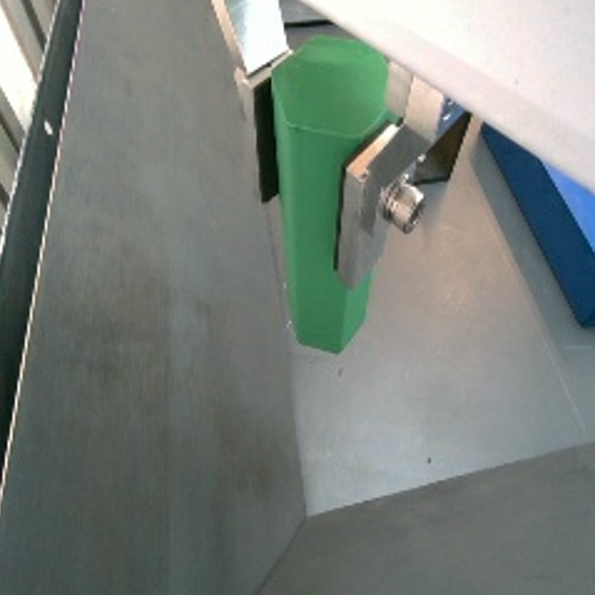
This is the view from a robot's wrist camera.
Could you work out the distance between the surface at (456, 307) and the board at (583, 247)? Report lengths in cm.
13 cm
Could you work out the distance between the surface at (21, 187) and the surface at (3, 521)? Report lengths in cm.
16 cm
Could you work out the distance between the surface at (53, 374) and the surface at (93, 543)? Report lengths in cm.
7 cm
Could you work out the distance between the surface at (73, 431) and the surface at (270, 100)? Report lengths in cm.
16 cm
